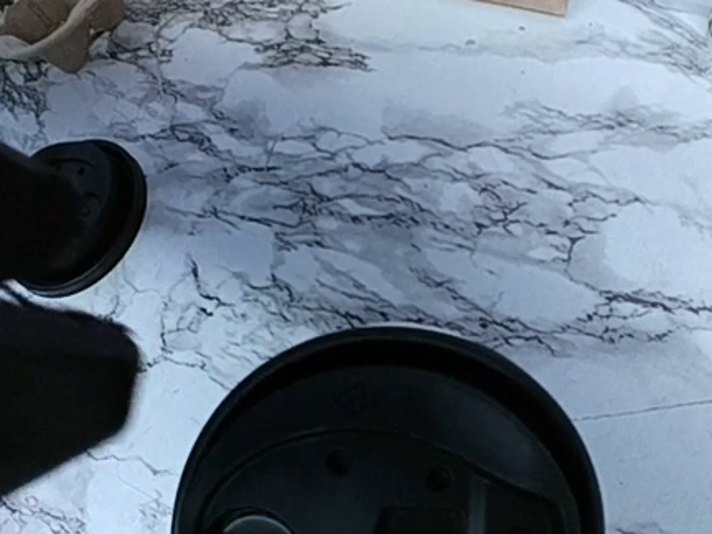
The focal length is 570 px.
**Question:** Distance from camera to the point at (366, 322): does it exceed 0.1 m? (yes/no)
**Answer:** yes

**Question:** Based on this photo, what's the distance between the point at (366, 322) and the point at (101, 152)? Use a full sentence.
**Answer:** The real-world distance between the point at (366, 322) and the point at (101, 152) is approximately 16.1 cm.

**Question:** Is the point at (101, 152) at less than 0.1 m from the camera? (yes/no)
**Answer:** no

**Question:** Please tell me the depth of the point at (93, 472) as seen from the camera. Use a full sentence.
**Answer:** In this image, the depth of the point at (93, 472) is roughly 22.0 cm.

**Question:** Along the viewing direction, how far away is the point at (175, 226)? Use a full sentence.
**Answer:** The distance from the camera to the point at (175, 226) is 26.3 cm.

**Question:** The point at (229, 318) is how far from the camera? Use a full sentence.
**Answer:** The point at (229, 318) is at a depth of 24.0 cm.

